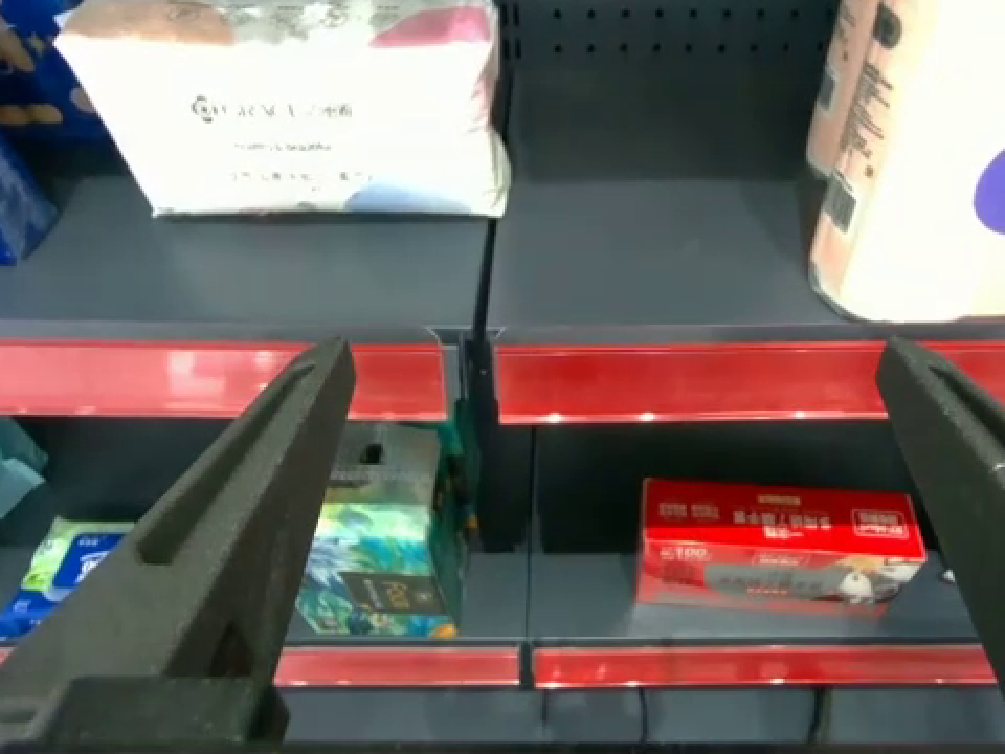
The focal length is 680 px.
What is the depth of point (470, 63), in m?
0.322
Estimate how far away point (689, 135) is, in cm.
45.3
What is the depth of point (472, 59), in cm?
32.1
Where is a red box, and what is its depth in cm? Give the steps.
Position in the image: (752, 547)
Edge pixels: (644, 541), (924, 556)
Size in pixels = sqrt((924 - 644)^2 + (556 - 541)^2) = 280 px
Real size ≈ 23.7 cm
Depth = focal length * real size / size in pixels = 680 * 23.7 / 280 = 57.6 cm
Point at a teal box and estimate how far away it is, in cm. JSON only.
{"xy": [382, 587], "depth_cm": 54.8}
